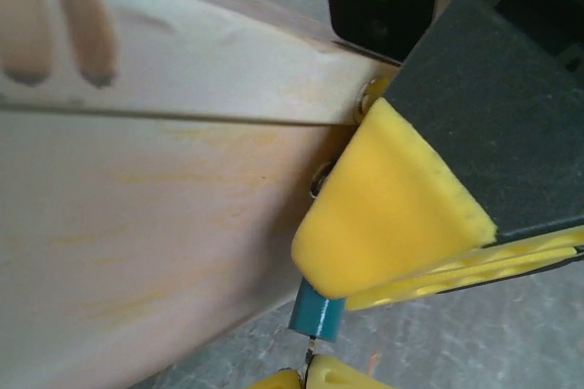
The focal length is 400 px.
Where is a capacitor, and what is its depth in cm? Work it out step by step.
Location: (317, 316)
Edges: (294, 305), (340, 318)
Span in pixels = √((340 − 294)² + (318 − 305)²) = 48 px
True span ≈ 1.1 cm
Depth = focal length × true span / span in pixels = 400 × 1.1 / 48 = 9.2 cm
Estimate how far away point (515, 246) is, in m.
0.074
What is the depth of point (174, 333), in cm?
9.0
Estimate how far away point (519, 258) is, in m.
0.091
